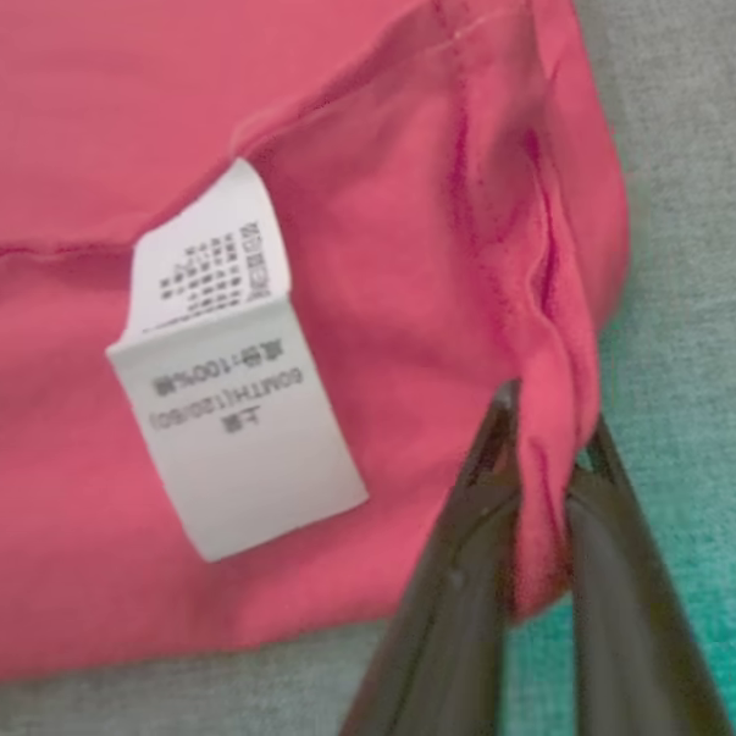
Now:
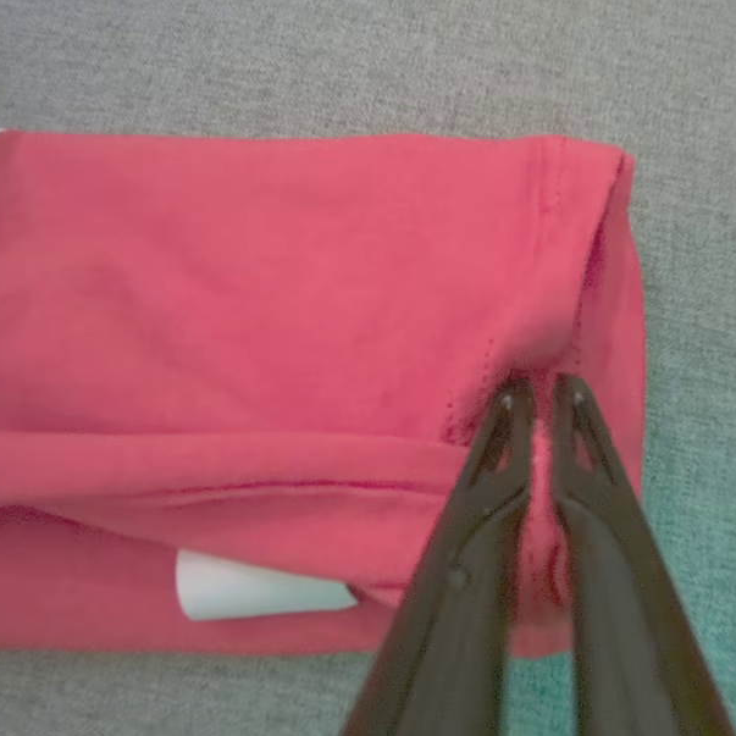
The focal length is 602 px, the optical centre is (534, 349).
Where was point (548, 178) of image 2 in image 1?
out of view
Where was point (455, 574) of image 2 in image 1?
on the gripper
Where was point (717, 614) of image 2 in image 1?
out of view
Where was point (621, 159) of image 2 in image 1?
out of view
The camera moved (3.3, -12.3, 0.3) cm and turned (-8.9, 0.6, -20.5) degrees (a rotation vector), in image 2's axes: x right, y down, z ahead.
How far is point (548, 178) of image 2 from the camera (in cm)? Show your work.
Match in image 1: out of view, so can't triangulate
Depth by eye ≈ 12.3 cm
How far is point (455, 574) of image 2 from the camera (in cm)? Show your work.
Match in image 1: it moves with the camera, so can't triangulate
Depth by eye ≈ 6.7 cm
